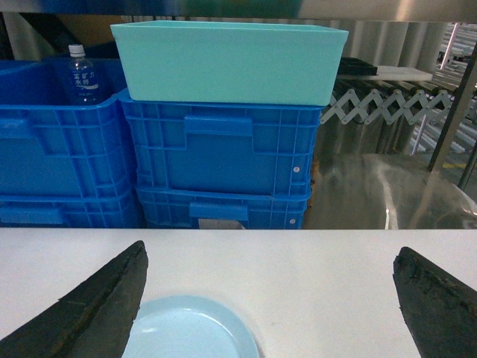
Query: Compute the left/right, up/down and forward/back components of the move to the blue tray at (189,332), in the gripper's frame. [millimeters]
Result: Go 74 mm left, 250 mm down and 137 mm forward.
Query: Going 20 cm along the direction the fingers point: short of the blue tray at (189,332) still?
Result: No.
